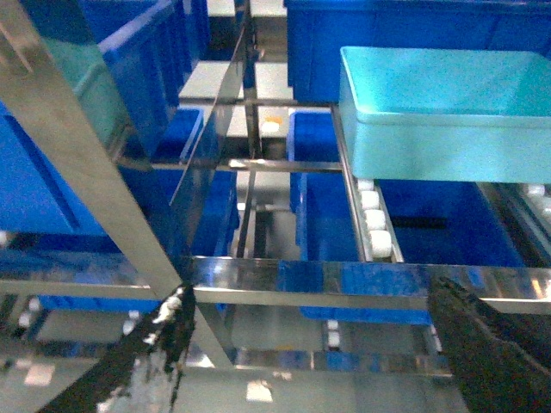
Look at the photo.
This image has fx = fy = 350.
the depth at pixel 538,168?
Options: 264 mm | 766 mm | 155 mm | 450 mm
450 mm
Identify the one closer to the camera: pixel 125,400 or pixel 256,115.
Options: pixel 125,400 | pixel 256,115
pixel 125,400
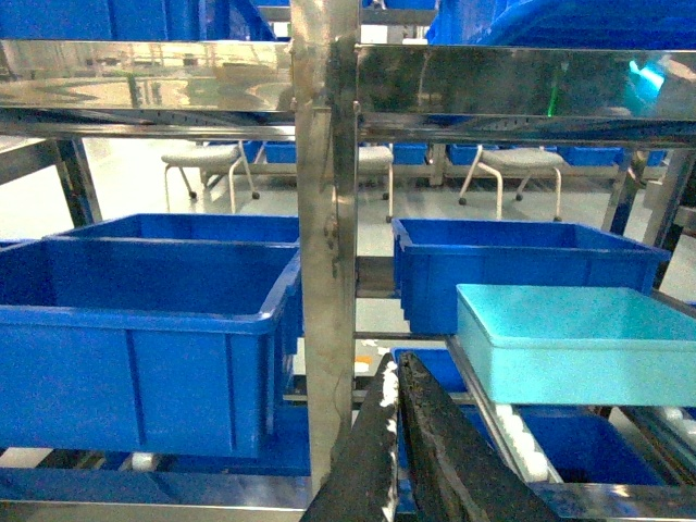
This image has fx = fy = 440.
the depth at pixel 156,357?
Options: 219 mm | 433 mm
433 mm
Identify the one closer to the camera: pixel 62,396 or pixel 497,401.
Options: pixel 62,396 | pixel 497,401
pixel 62,396
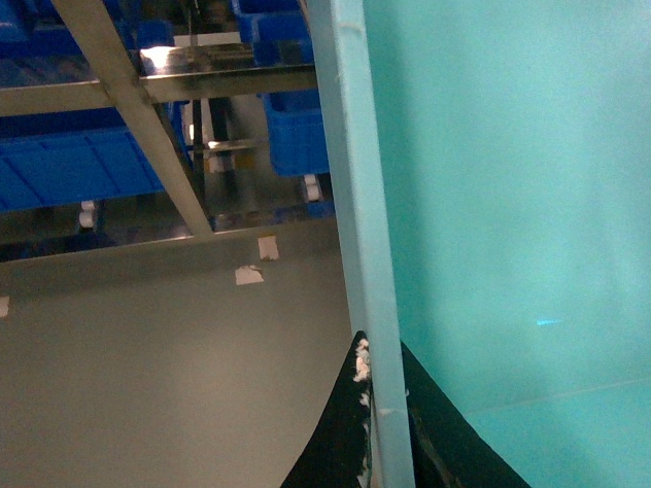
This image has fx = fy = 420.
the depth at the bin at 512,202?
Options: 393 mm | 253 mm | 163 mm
163 mm
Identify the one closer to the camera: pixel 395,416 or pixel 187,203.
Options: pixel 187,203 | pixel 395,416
pixel 395,416
